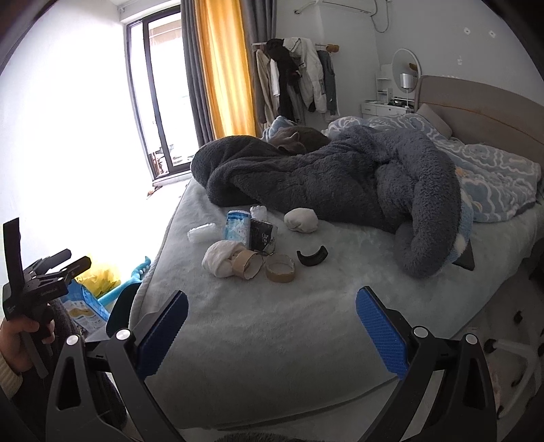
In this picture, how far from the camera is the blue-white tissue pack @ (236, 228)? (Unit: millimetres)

I'd estimate 376 mm.

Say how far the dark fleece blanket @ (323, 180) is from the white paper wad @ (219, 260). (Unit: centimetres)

Roughly 29.0 cm.

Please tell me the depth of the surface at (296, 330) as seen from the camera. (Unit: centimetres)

The camera is 23.7 cm from the surface at (296, 330).

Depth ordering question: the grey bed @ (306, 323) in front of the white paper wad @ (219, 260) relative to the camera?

yep

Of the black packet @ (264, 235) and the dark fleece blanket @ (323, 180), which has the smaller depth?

Closer: the black packet

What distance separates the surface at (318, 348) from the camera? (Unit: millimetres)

It's about 214 mm away.

